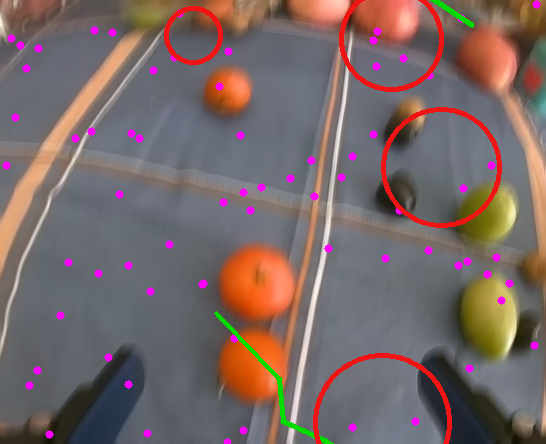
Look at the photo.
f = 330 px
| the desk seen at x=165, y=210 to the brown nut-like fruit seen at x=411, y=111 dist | 20.6 centimeters |
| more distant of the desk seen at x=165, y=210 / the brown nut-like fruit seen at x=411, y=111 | the brown nut-like fruit |
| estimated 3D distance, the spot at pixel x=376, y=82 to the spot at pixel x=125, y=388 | 30.7 centimeters |
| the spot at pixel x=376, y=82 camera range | 28.4 centimeters |
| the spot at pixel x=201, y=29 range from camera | 31.7 centimeters |
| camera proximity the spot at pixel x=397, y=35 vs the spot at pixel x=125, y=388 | the spot at pixel x=125, y=388 |
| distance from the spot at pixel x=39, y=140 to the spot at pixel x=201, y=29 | 20.5 centimeters |
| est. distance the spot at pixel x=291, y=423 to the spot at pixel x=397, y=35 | 37.8 centimeters |
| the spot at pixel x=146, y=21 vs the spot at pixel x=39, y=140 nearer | the spot at pixel x=39, y=140 |
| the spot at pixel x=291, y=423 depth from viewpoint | 15.3 centimeters |
